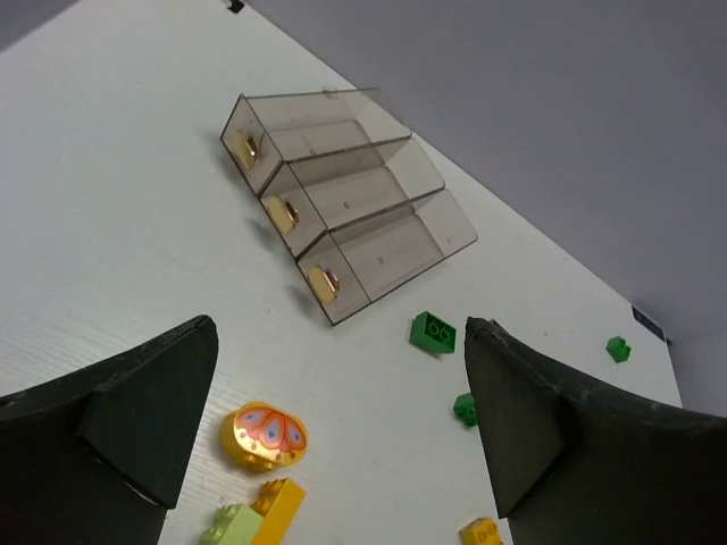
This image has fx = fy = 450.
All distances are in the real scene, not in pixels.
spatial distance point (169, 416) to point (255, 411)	237 mm
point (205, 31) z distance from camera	533 mm
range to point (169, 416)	113 mm
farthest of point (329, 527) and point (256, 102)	point (256, 102)
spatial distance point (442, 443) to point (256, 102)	407 mm
